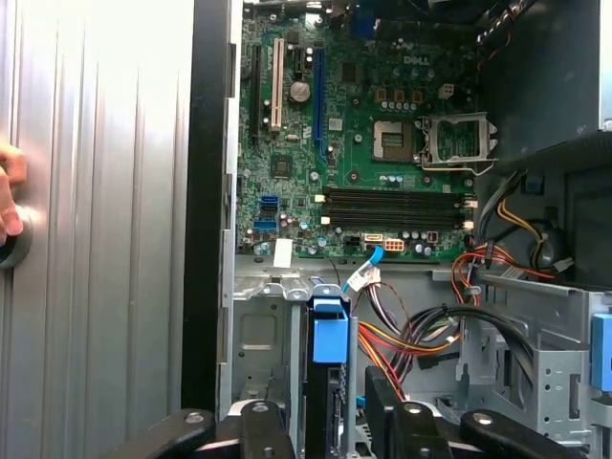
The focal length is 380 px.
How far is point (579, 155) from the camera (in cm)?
30.7
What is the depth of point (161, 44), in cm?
37.9
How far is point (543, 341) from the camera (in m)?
0.276
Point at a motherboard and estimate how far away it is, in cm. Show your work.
Position in the image: (361, 128)
Opposite edges: (358, 255), (367, 32)
Apparent size = √((367 - 358)² + (255 - 32)²) = 223 px
Actual size ≈ 22.3 cm
Depth = focal length × actual size / apparent size = 380 × 22.3 / 223 = 38.0 cm
